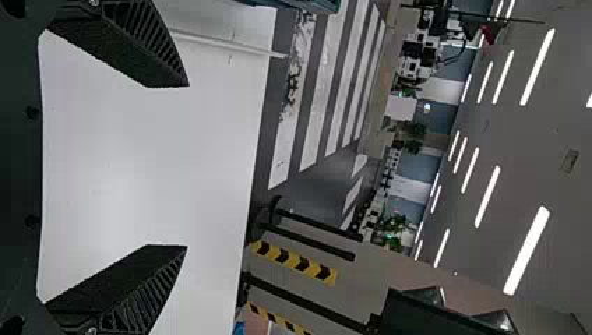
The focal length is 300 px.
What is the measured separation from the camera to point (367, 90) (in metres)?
5.883

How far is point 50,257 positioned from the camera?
323 mm

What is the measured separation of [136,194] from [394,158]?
15.380 meters

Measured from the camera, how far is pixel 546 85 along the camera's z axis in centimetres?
454.7

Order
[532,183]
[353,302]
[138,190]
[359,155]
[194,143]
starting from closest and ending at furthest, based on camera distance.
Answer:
[138,190], [194,143], [353,302], [532,183], [359,155]

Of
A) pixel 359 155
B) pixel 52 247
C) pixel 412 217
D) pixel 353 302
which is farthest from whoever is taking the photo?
pixel 412 217

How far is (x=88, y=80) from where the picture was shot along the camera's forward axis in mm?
307

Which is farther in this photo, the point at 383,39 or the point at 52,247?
the point at 383,39

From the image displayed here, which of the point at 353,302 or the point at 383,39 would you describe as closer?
the point at 353,302

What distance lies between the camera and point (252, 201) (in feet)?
8.197

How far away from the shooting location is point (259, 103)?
64.4 cm

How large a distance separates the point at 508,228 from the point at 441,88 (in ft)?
35.988

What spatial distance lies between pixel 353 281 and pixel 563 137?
3.179m

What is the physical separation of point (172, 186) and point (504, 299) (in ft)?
10.326

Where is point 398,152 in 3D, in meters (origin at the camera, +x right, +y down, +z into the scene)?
(5.034, -0.651, 14.875)

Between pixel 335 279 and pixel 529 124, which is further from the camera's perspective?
pixel 529 124

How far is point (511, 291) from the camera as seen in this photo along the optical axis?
3.656 m

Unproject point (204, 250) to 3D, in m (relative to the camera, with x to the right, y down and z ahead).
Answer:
(-0.181, 0.167, 0.598)

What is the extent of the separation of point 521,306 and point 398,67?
7.229 m

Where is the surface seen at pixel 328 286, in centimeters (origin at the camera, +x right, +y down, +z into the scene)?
(26.9, 99.7, 248.8)

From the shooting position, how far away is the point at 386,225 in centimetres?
1052.4

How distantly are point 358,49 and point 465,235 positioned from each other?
185.61 inches

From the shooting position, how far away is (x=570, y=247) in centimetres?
281.6
